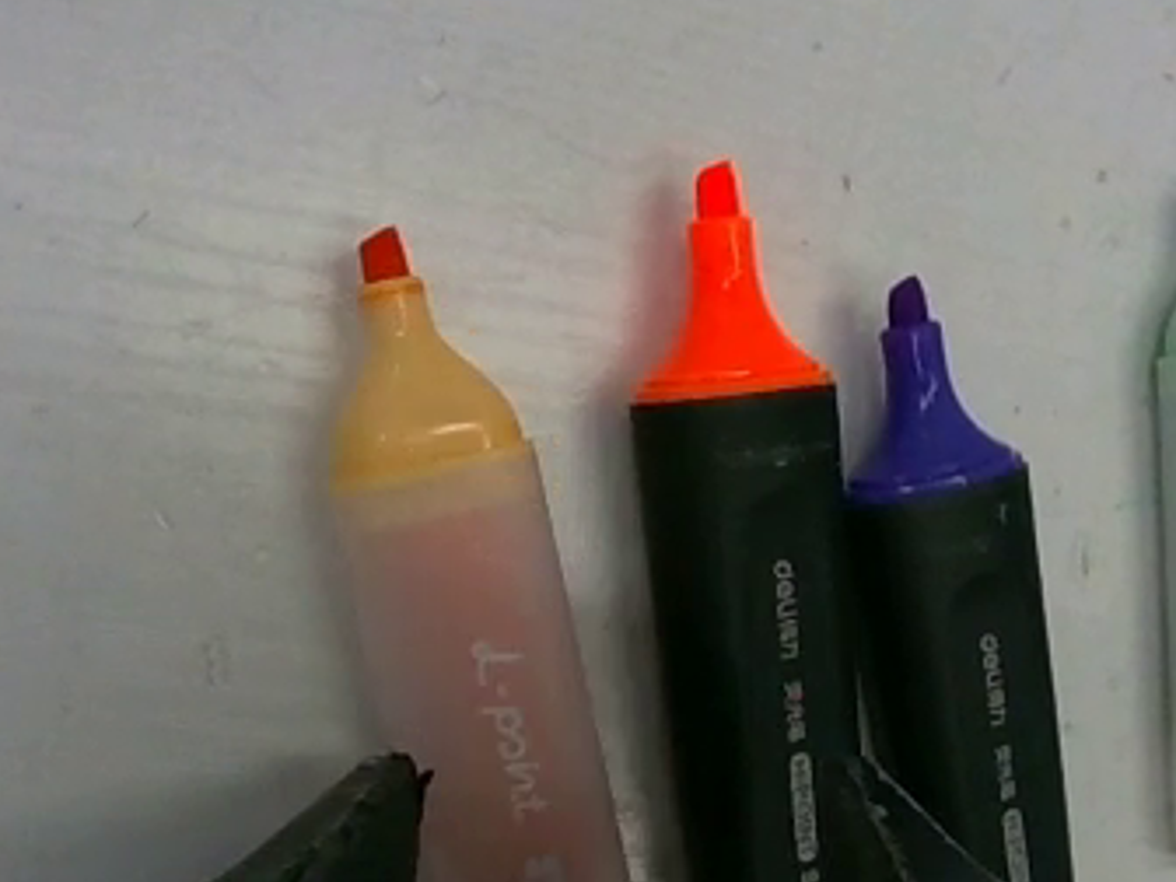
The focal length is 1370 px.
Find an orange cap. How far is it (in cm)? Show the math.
Pixel: (736, 351)
Endpoints: (715, 162), (735, 392)
Span in the image = sqrt((735 - 715)^2 + (392 - 162)^2) = 231 px
Actual span: about 2.8 cm
Distance = focal length * actual span / span in the image = 1370 * 2.8 / 231 = 16.6 cm
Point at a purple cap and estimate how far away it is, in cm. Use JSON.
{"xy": [929, 446], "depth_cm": 17.3}
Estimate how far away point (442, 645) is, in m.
0.148
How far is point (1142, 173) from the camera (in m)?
0.205
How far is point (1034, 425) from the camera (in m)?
0.198
